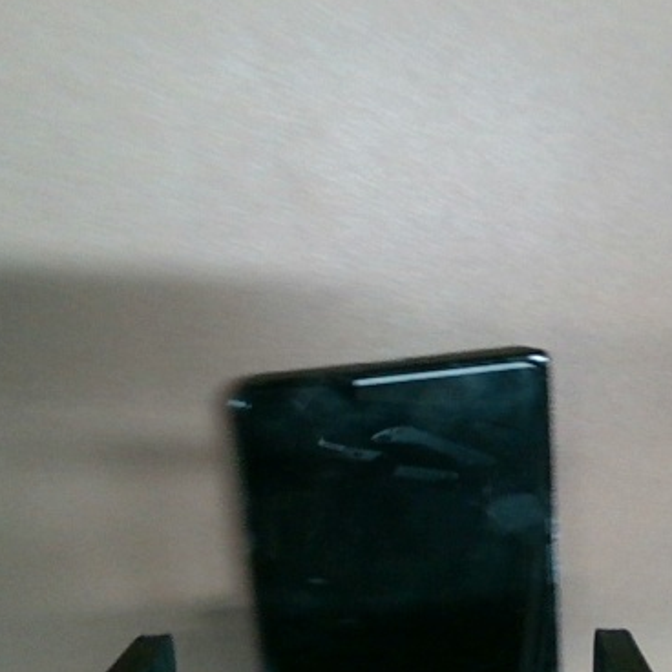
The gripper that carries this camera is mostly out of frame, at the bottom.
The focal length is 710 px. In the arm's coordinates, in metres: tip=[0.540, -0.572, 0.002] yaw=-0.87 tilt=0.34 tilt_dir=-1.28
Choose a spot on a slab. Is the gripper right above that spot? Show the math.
Slab: at (393, 537)
Going straight down, the gripper lands at: (387, 642)
Gap right in the picture ≈ 0.003 m
Gap up in the picture ≈ 0.026 m
Picture right, in the arm's axes = (cos(yaw), sin(yaw)) = (cos(-0.87), sin(-0.87)) = (0.645, -0.764)
Picture up, in the arm's axes = (-sin(yaw), cos(yaw)) = (0.764, 0.645)
Move = gap right × picture right + gap up × picture up = 0.003 × (0.645, -0.764) + 0.026 × (0.764, 0.645) = (0.022, 0.014) m
Target = tip + move = (0.540, -0.572) + (0.022, 0.014) = (0.562, -0.558) m
Length of the move = √(0.022² + 0.014²) = 0.026 m
Lined up (within 0.02 m)? 0.026 ≥ 0.02, so no
